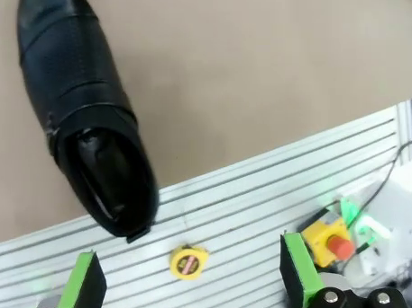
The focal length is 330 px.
(1) Is the yellow tape measure at (186, 261) at less than 130cm from the camera? Format: JSON
Solution: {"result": true}
(2) depth check: the red stop button at (331, 242) vs the spot at (274, 303), which is farther
Format: JSON
Solution: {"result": "spot at (274, 303)"}
(3) i need the depth for the spot at (222, 258)
I need it in centimeters. Format: JSON
Solution: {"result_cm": 56.7}
(4) Could you check which is nearer to the camera, the spot at (381, 128) or the spot at (91, 37)? Format: JSON
Solution: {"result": "spot at (91, 37)"}
(5) I'd like the distance from the camera to the spot at (124, 252). I need it in centimeters. Format: JSON
Solution: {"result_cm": 51.4}
(6) The spot at (20, 293) is less than 30cm from camera, true? Format: JSON
Solution: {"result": false}
(7) Let me know the depth of the spot at (156, 193). I need it in centimeters. Format: JSON
Solution: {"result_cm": 27.2}
